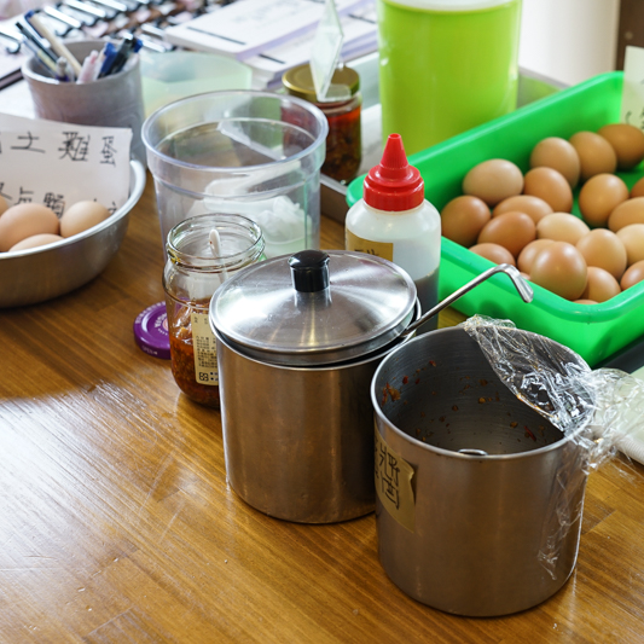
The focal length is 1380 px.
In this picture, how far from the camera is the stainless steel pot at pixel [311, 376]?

85.5 centimeters

